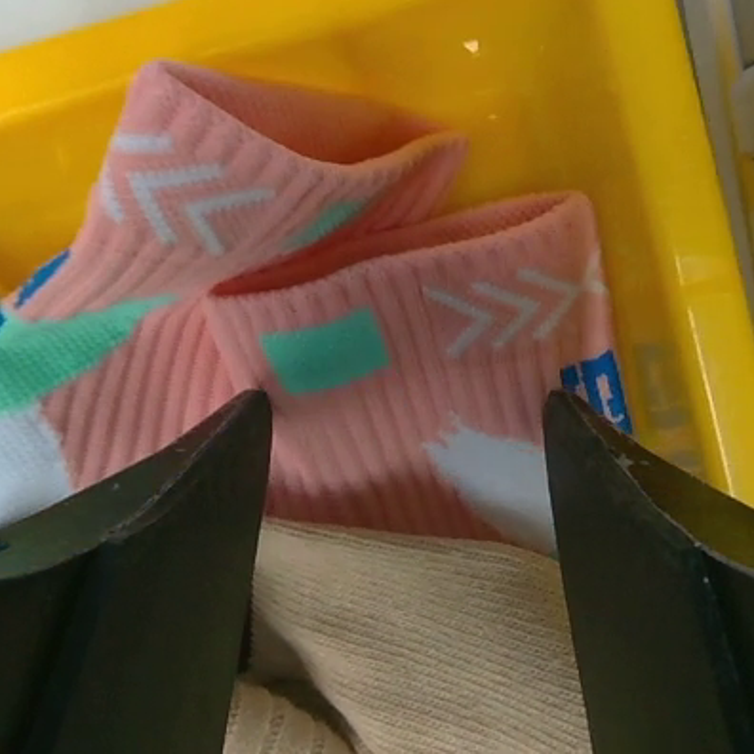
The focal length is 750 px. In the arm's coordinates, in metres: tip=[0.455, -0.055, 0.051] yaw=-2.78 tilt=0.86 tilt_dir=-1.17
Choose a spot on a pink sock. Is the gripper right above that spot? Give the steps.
Pink sock: pixel (408, 353)
Going straight down, the gripper lands at: (407, 404)
Error right in the image ≈ 0.001 m
Error up in the image ≈ 0.011 m
Image right, in the arm's axes = (cos(yaw), sin(yaw)) = (cos(-2.78), sin(-2.78)) = (-0.935, -0.354)
Image up, in the arm's axes = (-sin(yaw), cos(yaw)) = (0.354, -0.935)
Move = error right × image right + error up × image up = 0.001 × (-0.935, -0.354) + 0.011 × (0.354, -0.935) = (0.003, -0.011) m
Target = tip + move = (0.455, -0.055) + (0.003, -0.011) = (0.458, -0.066) m
Distance to move = √(0.003² + (-0.011)²) = 0.011 m
Lined up (within 0.02 m)? 0.011 < 0.02, so yes
